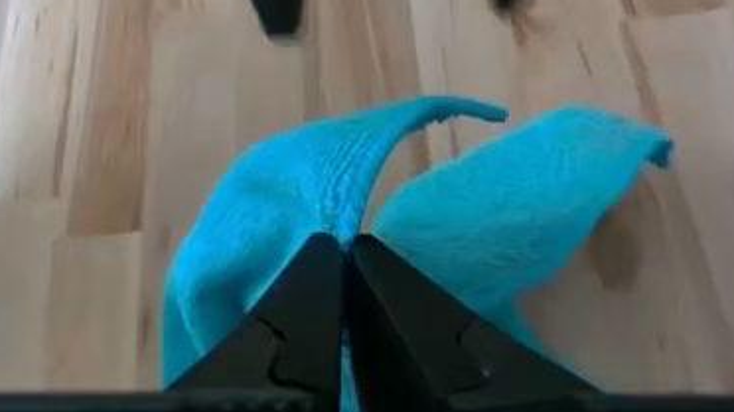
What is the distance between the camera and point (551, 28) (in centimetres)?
29.7

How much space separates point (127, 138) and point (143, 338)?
0.321ft

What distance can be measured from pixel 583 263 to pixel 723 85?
9.8cm

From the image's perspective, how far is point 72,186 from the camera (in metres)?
0.299

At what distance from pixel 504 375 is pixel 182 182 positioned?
0.251 meters

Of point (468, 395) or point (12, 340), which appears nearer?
point (468, 395)

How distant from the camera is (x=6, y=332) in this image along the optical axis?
27.9 cm

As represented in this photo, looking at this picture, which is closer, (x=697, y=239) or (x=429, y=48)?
(x=697, y=239)

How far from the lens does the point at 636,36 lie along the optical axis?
291 millimetres

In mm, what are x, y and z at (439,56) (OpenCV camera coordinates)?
(33, -70, 299)

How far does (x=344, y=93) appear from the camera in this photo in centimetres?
29.8

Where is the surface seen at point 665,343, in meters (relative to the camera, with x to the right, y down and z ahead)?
(0.108, 0.050, 0.251)

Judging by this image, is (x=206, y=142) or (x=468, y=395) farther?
(x=206, y=142)

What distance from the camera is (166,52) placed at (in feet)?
1.042

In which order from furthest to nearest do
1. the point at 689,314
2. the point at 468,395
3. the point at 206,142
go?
the point at 206,142 → the point at 689,314 → the point at 468,395

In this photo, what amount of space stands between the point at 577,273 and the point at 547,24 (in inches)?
4.52

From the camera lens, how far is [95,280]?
0.282m

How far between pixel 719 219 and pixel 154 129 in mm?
247

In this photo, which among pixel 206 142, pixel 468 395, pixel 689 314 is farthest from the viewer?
pixel 206 142

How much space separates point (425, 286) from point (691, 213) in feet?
0.704

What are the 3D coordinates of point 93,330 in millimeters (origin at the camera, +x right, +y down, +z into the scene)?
(-121, 55, 275)

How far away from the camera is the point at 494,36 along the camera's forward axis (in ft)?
0.981

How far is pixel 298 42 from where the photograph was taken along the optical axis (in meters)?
0.310
